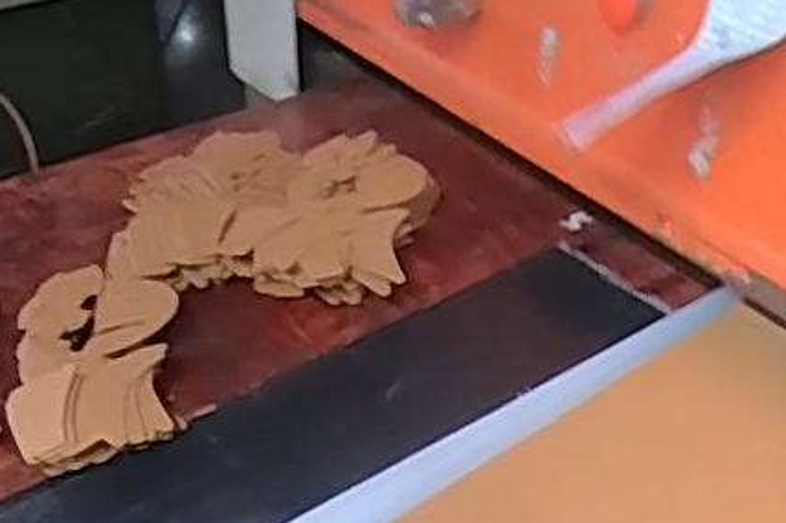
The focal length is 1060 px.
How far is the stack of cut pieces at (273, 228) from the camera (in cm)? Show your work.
Opposite edges: (126, 199), (424, 224)
True size ≈ 26.2 cm
Size in pixels = √((424 - 126)² + (224 - 199)²) = 299 px
Depth = focal length × true size / size in pixels = 1060 × 26.2 / 299 = 92.9 cm
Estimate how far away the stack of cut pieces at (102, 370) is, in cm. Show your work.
Opposite edges: (89, 266), (89, 465)
True size ≈ 14.7 cm
Size in pixels = 465 - 266 = 199 px
Depth = focal length × true size / size in pixels = 1060 × 14.7 / 199 = 78.3 cm
